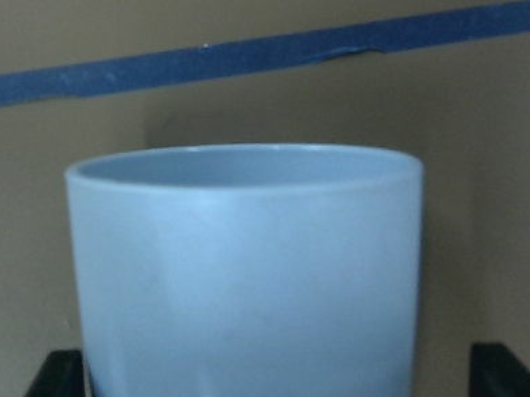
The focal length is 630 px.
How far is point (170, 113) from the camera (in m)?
0.182
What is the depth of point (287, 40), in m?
0.185
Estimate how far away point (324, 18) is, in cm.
18.6
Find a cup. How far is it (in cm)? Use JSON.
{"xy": [247, 273], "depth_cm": 11.9}
